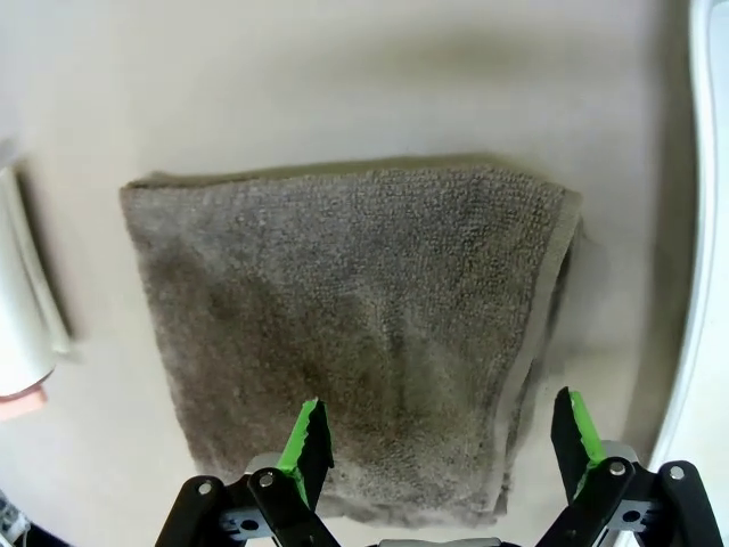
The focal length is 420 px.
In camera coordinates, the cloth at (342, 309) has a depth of 6 in.
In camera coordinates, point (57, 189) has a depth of 6 in.
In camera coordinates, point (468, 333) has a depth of 5 in.
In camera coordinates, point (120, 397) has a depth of 8 in.
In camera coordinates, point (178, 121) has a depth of 5 in.
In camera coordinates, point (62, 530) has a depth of 15 in.
